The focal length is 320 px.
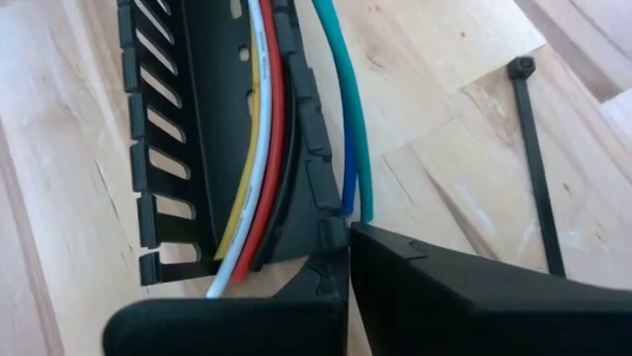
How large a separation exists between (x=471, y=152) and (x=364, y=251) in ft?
0.23

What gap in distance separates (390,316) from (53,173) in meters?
0.15

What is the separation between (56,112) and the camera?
0.474 feet

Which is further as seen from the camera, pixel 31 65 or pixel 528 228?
pixel 31 65

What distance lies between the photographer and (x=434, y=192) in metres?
0.12

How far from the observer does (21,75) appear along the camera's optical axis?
0.488ft

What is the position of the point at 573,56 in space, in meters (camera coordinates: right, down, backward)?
(0.101, -0.049, -0.125)

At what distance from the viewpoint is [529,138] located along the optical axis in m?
0.12

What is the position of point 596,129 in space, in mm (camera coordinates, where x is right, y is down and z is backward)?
(106, -19, -120)

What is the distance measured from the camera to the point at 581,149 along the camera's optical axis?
11.9cm

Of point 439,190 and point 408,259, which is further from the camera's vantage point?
point 439,190

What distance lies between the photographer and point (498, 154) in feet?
0.40

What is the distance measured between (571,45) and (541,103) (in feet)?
0.09

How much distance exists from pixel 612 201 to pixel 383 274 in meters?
0.10

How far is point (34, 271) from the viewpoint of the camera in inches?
5.20

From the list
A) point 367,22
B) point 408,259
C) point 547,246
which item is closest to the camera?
point 408,259

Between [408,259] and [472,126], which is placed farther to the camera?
[472,126]

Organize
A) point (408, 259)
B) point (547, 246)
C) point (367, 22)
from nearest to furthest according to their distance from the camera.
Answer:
point (408, 259) < point (547, 246) < point (367, 22)

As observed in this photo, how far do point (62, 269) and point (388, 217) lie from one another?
5.34 inches

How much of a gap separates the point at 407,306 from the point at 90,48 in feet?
0.58

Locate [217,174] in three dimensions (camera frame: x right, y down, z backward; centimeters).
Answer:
(-4.3, -0.2, -13.8)

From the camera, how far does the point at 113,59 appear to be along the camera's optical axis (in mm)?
148

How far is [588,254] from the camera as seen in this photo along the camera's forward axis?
0.370 ft
